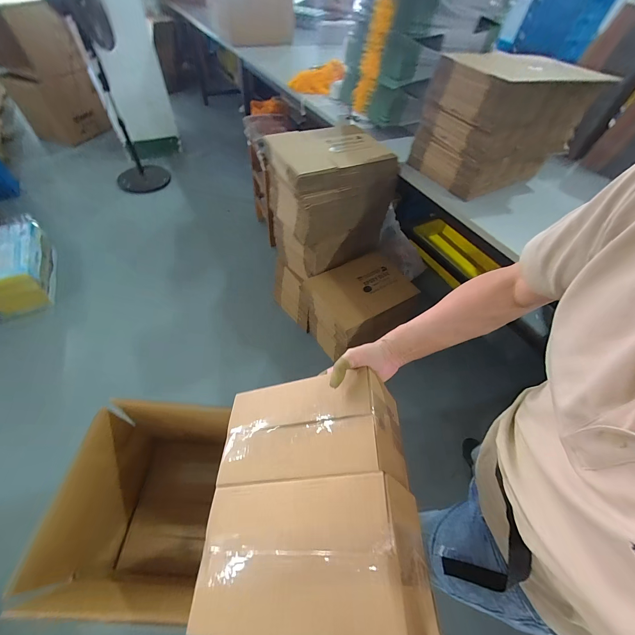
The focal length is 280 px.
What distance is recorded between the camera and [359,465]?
1.177 feet

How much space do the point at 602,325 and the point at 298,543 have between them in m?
0.377

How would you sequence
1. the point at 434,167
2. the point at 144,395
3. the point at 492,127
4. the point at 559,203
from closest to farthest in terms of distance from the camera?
the point at 492,127 < the point at 434,167 < the point at 559,203 < the point at 144,395

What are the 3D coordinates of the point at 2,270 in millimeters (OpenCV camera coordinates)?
(-1471, -218, 1304)

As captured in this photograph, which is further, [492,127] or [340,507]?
[492,127]

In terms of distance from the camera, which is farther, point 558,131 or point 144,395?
point 144,395

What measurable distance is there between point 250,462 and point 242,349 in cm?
162.6

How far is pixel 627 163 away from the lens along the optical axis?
1069 mm

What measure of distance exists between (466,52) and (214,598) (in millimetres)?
1649

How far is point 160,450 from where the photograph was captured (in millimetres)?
817

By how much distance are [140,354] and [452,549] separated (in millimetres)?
1838

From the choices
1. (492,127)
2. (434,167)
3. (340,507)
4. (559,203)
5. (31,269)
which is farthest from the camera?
(31,269)

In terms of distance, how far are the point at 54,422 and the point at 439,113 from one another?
2.258 meters

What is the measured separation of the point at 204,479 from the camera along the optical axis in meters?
0.817

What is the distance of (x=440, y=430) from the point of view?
4.014ft

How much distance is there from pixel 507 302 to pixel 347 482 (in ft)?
1.065

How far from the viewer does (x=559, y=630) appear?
1.110ft

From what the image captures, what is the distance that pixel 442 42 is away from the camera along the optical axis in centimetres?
100.1

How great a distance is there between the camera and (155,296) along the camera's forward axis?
68.99 inches

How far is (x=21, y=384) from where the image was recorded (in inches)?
56.78

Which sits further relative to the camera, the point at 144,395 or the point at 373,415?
the point at 144,395

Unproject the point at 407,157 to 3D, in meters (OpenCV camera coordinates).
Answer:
(0.334, -0.590, 1.033)

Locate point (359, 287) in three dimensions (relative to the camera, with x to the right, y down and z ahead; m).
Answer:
(0.176, -0.127, 1.183)
